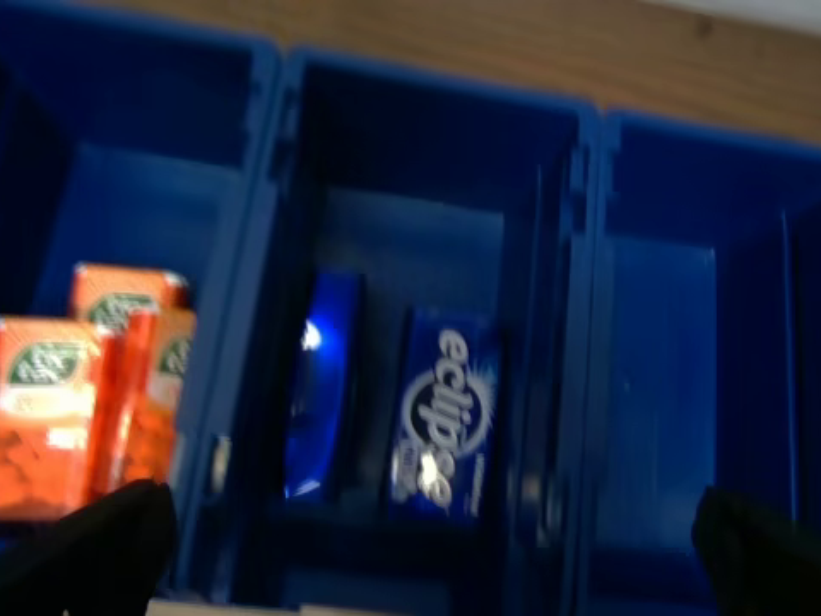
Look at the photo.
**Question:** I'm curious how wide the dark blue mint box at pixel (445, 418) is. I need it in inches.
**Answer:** about 1.4 in

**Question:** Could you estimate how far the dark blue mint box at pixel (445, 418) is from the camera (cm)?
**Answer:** about 20.4 cm

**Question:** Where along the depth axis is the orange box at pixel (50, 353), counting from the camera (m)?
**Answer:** about 0.184 m

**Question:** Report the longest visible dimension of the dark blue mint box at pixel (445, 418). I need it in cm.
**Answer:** about 7.4 cm

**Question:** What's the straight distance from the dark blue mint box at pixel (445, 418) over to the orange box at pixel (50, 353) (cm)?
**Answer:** about 13.5 cm

